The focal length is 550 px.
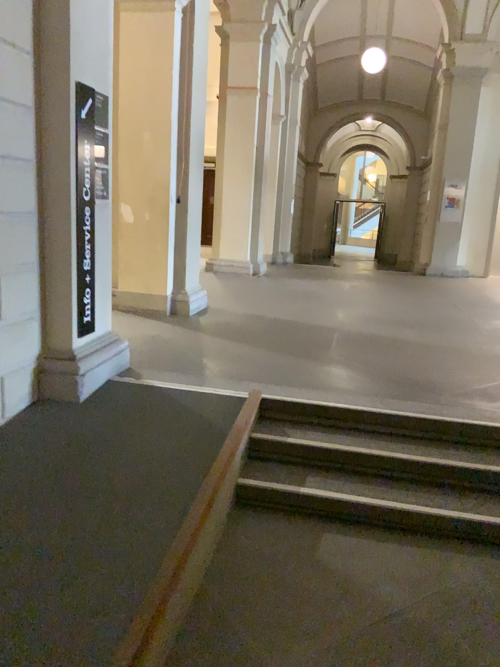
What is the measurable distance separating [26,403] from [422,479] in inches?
90.9

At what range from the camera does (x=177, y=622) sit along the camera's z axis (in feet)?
6.71

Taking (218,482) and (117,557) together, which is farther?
(218,482)

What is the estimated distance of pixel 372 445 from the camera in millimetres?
3242

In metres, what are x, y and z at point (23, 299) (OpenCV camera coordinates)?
(-1.27, -0.15, 3.12)

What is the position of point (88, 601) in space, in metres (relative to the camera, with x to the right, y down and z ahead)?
(-0.54, 0.93, 1.86)

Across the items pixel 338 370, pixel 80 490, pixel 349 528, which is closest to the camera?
pixel 80 490

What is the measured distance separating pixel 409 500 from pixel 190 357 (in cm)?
201

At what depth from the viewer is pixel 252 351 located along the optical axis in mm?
4543

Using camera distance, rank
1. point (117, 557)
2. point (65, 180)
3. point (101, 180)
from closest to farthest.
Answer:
point (117, 557), point (65, 180), point (101, 180)

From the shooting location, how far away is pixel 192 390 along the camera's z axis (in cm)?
359

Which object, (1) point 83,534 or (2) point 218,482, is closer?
(1) point 83,534

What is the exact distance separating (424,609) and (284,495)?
912 mm

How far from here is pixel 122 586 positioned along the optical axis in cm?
194

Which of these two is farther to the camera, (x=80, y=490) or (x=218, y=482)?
(x=218, y=482)

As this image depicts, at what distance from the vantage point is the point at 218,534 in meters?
2.67

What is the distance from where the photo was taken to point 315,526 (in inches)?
112

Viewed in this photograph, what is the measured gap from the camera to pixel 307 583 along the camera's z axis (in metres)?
2.40

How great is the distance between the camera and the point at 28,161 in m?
2.97

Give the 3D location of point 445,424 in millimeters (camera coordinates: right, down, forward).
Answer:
(1195, 599, 3373)

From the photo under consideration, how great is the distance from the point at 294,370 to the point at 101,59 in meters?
2.42

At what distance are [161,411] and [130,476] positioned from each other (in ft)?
2.35

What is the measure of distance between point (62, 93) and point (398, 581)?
306 cm
